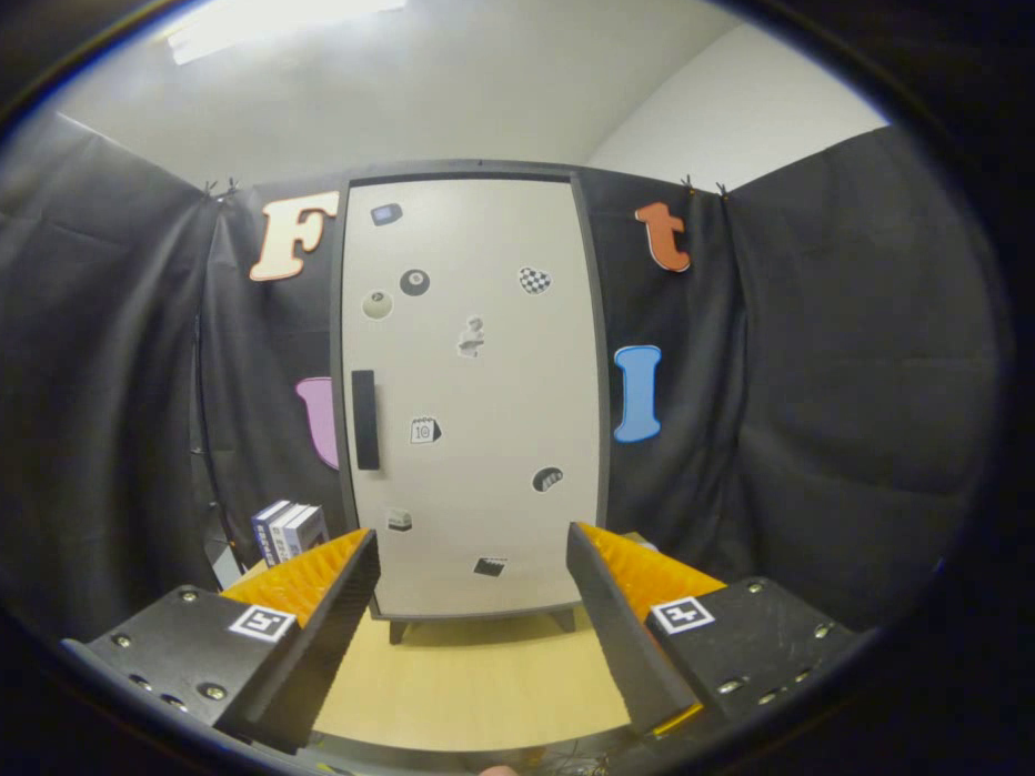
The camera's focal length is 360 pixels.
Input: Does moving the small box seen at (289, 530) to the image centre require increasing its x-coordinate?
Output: yes
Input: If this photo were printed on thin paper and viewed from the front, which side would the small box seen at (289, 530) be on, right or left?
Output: left
